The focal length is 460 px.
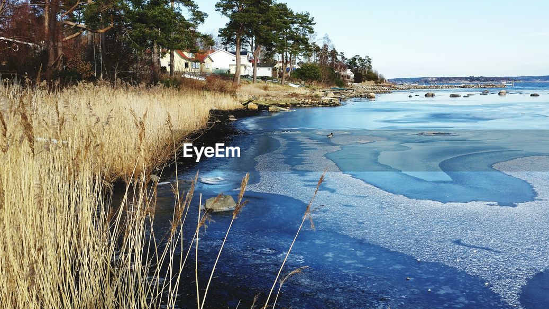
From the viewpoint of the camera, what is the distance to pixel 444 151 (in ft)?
35.6

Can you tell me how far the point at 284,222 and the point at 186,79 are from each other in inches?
829

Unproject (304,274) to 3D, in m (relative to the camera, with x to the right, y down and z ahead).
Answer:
(0.26, 1.03, 3.99)

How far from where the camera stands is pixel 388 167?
889cm

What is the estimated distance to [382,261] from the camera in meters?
4.27

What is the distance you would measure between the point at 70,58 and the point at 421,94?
162 feet

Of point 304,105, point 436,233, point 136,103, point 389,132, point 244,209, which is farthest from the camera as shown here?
point 304,105

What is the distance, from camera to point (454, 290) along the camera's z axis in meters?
3.69

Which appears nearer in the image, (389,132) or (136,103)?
(136,103)

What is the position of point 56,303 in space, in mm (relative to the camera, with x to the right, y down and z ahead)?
(-1143, 780, 2423)

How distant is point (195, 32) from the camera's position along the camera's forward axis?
102 ft

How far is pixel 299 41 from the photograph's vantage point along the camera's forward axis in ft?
192

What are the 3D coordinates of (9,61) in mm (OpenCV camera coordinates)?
(-8325, -2937, 14463)

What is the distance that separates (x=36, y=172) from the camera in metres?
3.28

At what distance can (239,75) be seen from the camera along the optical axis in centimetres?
4263

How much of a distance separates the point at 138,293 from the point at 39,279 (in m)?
0.47

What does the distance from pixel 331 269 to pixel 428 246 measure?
3.87 ft

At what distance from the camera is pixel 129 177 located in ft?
23.8

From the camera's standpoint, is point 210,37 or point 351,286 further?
point 210,37

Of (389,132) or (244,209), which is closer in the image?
(244,209)

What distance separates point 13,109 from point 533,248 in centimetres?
549

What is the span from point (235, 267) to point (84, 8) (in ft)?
61.8

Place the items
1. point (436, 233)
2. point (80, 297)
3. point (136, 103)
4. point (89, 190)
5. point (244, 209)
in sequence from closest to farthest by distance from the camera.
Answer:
point (80, 297), point (89, 190), point (436, 233), point (244, 209), point (136, 103)
